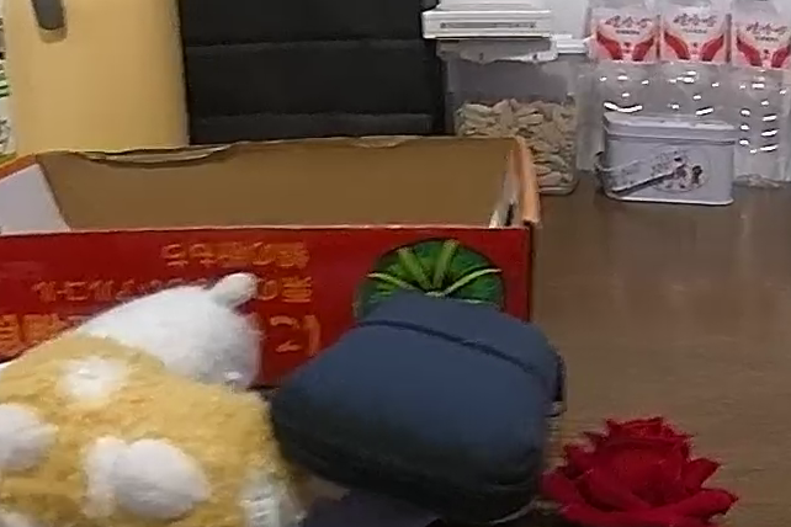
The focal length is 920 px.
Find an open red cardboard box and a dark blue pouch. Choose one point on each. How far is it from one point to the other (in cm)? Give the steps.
Open red cardboard box: pixel (190, 245), depth ≈ 36.7 cm
Dark blue pouch: pixel (421, 426), depth ≈ 22.4 cm
Offset across the image ≈ 9.9 cm
Depth offset = 36.7 - 22.4 = 14.3 cm
Total distance = sqrt(offset across the image^2 + depth offset^2) = sqrt(9.9^2 + 14.3^2) = 17.4 cm
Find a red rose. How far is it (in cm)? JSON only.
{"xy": [642, 493], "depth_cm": 24.6}
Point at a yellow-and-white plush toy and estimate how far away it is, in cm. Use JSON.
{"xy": [144, 450], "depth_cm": 22.5}
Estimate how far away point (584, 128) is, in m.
0.742
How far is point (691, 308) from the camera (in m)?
0.449
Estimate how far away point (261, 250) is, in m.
0.362
